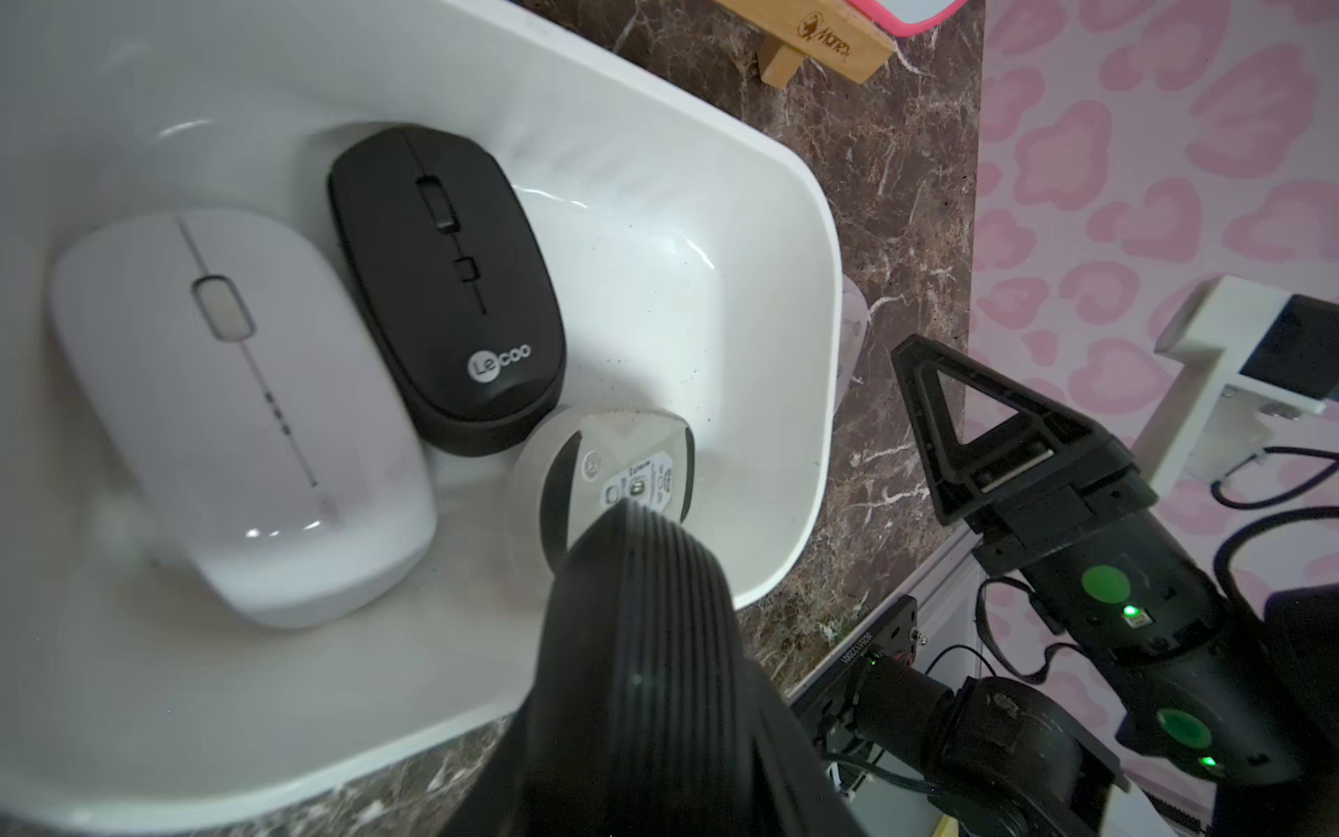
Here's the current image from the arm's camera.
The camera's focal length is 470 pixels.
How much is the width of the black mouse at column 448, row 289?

Approximately 0.057 metres

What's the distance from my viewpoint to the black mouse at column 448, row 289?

Approximately 0.144 metres

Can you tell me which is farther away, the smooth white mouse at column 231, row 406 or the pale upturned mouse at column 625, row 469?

The pale upturned mouse

